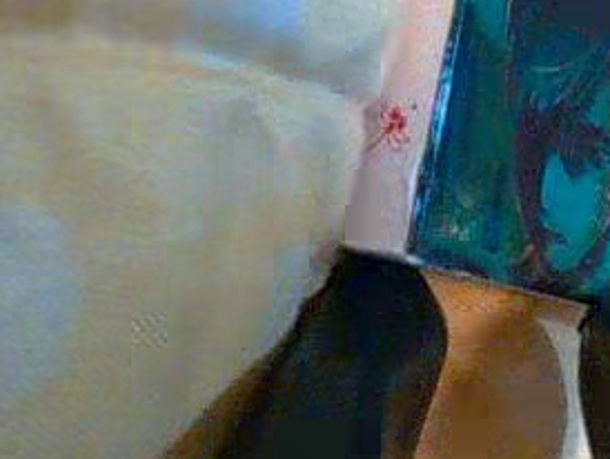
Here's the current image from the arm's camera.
What is the depth value of pixel 94,241 in inches?
~2.7 inches
Which one is farther, camera-wise: pixel 575,177 or pixel 34,281?
pixel 575,177
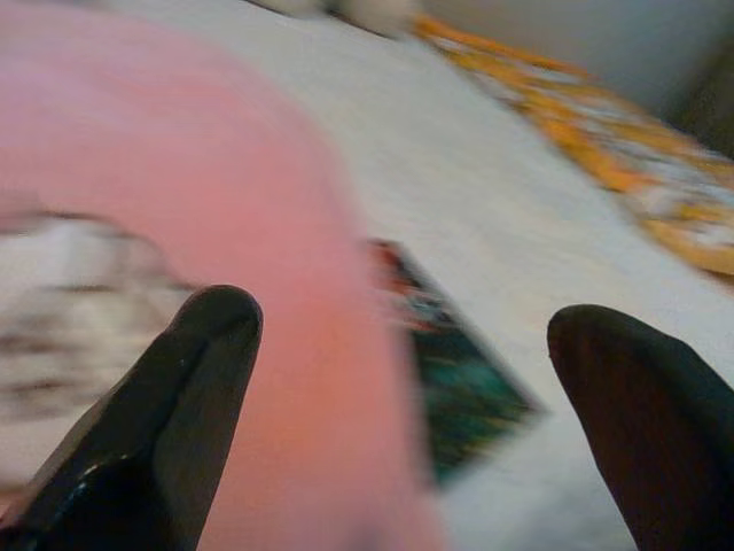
What is the depth value of pixel 578,188 in inches?
~30.7 inches
Which one is farther, camera-wise: pixel 680,503 or pixel 368,164?
pixel 368,164
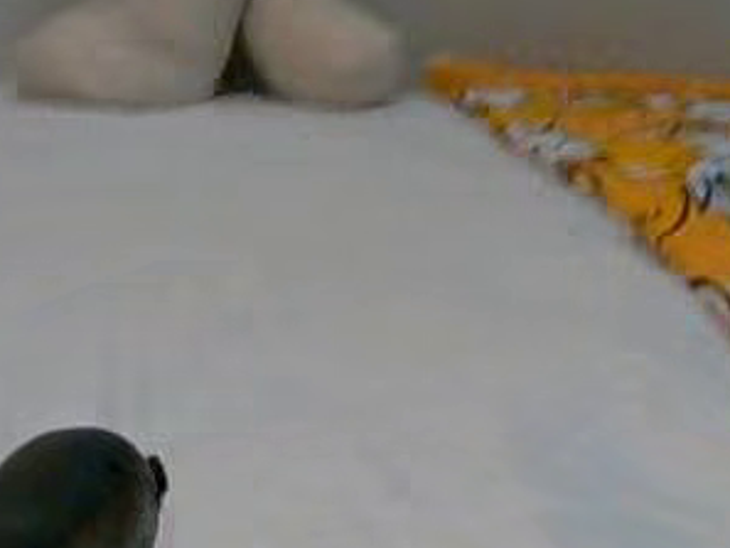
What is the depth value of pixel 721,517 in inches?
~17.3 inches
Which one is farther, camera-wise: pixel 637,136 or pixel 561,396?
pixel 637,136
